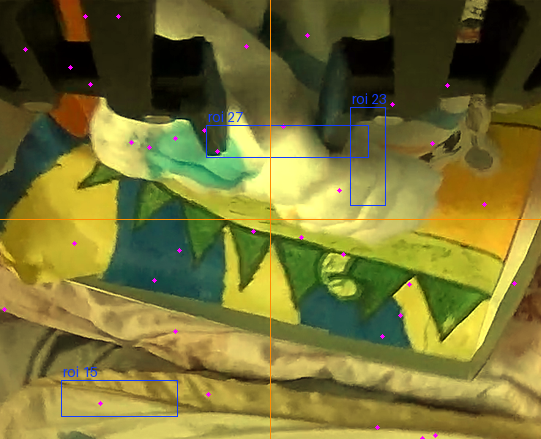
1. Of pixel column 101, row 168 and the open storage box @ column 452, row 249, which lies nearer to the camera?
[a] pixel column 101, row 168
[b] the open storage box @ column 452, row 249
b
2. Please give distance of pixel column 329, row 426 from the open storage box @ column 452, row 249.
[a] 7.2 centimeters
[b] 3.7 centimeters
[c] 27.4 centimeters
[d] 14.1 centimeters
d
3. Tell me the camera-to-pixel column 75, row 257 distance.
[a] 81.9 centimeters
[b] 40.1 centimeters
b
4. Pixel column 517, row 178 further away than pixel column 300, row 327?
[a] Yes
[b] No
b
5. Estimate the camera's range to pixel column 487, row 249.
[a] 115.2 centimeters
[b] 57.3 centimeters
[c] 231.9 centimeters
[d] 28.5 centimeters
d
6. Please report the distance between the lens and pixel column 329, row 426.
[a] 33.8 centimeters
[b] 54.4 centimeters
a
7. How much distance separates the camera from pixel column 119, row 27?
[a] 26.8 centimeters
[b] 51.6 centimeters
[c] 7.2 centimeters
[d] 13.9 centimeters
c
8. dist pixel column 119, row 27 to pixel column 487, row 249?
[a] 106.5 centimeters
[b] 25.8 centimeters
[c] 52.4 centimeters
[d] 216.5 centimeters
b
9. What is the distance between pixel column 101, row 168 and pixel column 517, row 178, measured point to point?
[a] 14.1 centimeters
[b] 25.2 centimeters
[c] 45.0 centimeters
b
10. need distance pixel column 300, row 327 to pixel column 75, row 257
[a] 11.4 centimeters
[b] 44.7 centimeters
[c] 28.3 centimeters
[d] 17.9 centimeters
d
